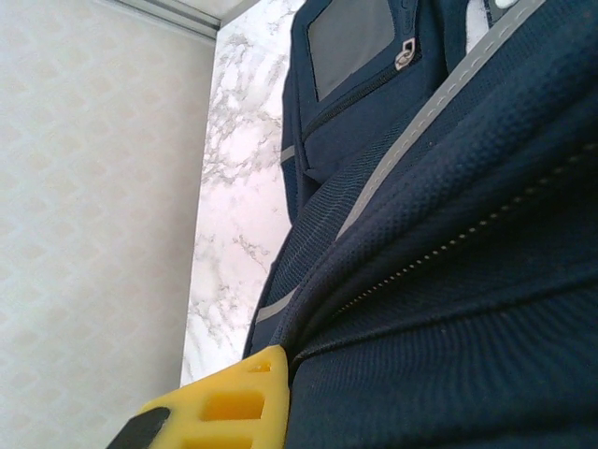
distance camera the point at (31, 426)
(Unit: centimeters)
57.4

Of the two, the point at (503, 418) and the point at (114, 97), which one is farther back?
point at (114, 97)

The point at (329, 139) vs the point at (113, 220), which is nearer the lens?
point at (329, 139)

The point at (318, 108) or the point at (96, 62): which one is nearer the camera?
point at (318, 108)

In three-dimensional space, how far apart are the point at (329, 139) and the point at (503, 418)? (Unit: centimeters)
24.1

